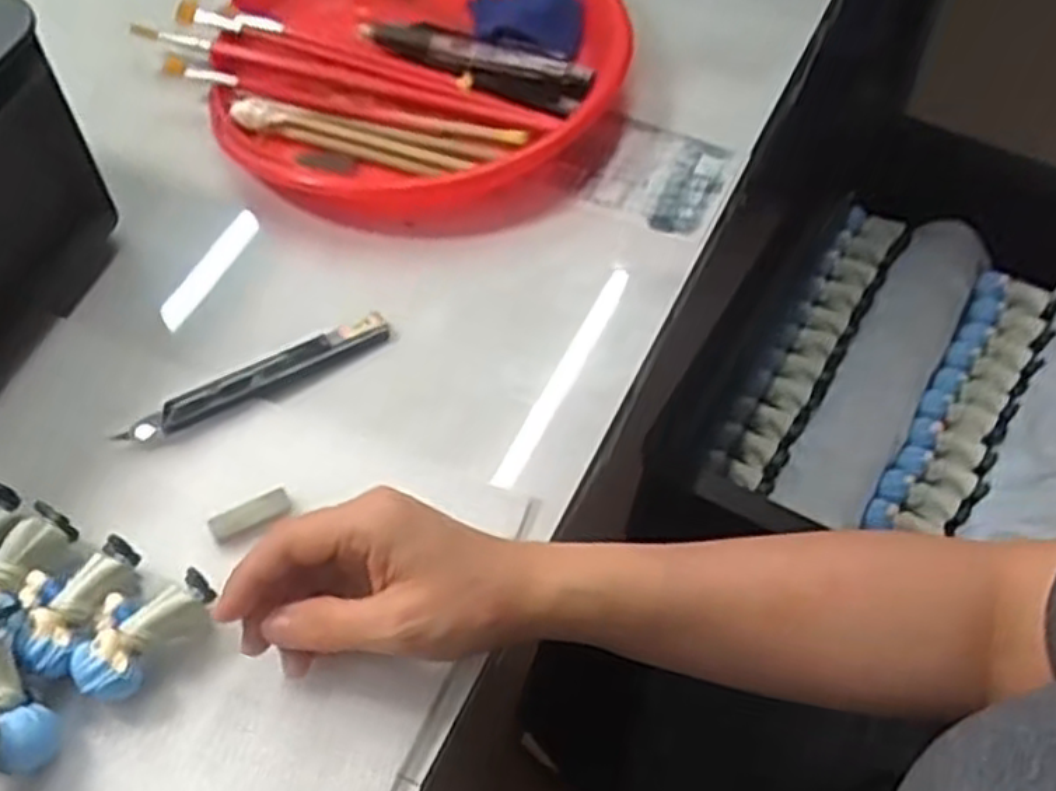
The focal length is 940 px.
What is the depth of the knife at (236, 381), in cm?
45.6
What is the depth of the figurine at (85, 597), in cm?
38.7
